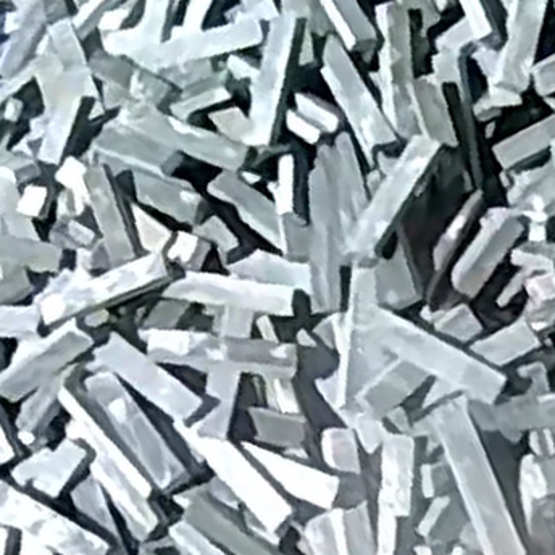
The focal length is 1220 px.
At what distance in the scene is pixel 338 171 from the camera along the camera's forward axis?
20.82 inches

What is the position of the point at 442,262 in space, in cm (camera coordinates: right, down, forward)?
(6.9, -0.7, 52.2)

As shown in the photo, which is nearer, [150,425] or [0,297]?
[150,425]

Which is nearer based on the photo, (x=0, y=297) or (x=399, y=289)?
(x=399, y=289)

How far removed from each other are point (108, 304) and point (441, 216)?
0.149 meters

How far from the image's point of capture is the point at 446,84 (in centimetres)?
53.3

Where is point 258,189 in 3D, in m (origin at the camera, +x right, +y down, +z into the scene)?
(-0.008, -0.040, 0.551)

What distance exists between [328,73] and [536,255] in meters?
0.119

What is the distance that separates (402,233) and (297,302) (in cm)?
5.6

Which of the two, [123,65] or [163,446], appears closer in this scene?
[163,446]

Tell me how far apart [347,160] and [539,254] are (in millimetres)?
90

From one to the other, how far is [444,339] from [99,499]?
0.157 m

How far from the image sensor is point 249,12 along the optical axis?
55.1cm

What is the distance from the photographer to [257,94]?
53.7cm

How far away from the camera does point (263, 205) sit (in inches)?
21.62

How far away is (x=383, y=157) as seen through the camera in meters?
0.526

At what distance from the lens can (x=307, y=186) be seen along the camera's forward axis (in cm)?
53.6

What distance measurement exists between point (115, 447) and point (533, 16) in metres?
0.250

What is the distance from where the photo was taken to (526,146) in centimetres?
54.6

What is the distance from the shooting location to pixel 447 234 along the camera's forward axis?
0.529 m

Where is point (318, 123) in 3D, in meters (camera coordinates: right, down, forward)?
(0.018, -0.067, 0.528)
